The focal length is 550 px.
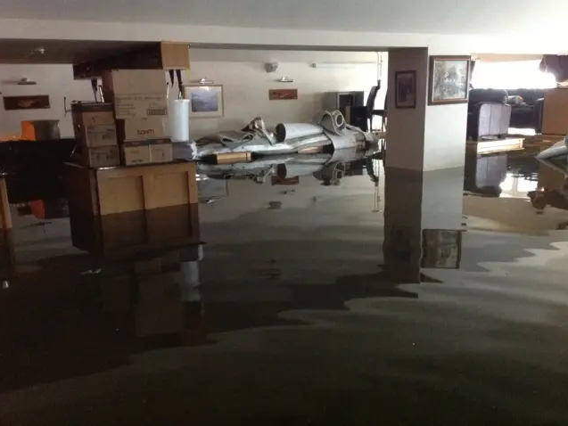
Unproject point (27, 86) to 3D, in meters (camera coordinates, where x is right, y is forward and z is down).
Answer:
(-4.65, 10.03, -2.29)

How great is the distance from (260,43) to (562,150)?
5.07 metres

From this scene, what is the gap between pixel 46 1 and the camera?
4.53 meters

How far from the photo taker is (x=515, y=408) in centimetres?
211

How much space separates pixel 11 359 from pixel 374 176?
18.0ft

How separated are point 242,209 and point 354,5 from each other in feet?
7.84

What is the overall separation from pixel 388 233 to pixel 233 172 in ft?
12.8

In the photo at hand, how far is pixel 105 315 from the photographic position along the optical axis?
3032mm

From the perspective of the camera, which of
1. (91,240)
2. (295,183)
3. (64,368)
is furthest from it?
(295,183)

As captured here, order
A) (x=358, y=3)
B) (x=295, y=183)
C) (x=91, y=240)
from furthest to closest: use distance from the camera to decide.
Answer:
(x=295, y=183) > (x=358, y=3) > (x=91, y=240)

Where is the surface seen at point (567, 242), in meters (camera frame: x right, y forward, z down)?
(2.16, 4.22, 0.23)

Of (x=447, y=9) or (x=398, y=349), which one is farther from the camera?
(x=447, y=9)

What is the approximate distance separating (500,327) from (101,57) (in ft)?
20.5

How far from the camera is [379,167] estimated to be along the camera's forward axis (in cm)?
814

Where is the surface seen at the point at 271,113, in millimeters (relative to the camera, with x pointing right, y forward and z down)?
(-284, 12594, -2262)

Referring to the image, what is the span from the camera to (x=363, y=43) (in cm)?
664

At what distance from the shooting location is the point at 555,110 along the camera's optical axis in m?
10.6

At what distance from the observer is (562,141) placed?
921cm

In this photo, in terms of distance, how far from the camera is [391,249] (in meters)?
4.11

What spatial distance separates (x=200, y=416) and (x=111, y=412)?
1.13ft

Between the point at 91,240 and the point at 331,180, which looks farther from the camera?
the point at 331,180

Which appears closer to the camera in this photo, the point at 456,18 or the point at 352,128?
the point at 456,18

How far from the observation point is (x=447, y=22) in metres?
6.67
